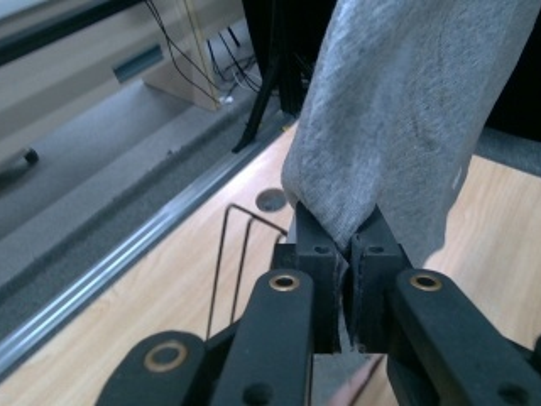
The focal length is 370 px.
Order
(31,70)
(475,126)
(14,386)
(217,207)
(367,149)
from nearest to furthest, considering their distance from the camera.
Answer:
1. (367,149)
2. (475,126)
3. (14,386)
4. (217,207)
5. (31,70)

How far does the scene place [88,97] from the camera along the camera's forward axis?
4.364ft

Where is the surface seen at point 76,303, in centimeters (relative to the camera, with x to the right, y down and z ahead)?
(-60.5, 31.6, 119.2)

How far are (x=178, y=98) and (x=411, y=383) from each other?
1983 mm

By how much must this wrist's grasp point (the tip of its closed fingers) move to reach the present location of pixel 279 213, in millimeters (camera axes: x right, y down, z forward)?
(-3, 9, 430)

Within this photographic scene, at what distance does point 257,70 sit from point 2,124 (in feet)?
3.91

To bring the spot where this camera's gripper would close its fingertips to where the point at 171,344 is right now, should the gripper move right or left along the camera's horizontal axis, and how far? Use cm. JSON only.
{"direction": "left", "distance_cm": 3.4}

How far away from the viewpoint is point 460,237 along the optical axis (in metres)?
0.47

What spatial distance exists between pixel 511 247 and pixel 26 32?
1.01 metres

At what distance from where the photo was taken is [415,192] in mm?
143

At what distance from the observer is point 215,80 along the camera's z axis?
5.791 feet

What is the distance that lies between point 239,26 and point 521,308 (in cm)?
220.9

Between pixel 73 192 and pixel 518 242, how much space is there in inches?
61.31

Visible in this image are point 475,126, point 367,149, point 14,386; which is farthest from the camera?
point 14,386

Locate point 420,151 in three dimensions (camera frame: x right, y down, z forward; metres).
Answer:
(0.055, -0.019, 0.130)

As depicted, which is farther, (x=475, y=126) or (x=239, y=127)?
(x=239, y=127)

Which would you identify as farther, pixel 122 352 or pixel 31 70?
pixel 31 70

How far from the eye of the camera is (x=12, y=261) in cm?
134.5

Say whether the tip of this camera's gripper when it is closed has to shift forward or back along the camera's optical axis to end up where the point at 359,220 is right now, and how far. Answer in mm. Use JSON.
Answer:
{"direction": "back", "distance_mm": 18}

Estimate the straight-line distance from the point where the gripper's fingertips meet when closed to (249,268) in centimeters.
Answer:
38.7

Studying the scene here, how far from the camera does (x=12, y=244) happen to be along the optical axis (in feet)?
4.58

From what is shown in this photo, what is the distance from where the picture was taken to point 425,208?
0.15 meters

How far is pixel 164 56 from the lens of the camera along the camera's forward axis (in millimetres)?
1492

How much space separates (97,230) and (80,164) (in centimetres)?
42.2

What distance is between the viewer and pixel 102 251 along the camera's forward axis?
1.31 m

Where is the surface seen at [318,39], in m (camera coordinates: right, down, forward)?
(0.187, -0.626, 1.393)

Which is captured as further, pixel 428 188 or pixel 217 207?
pixel 217 207
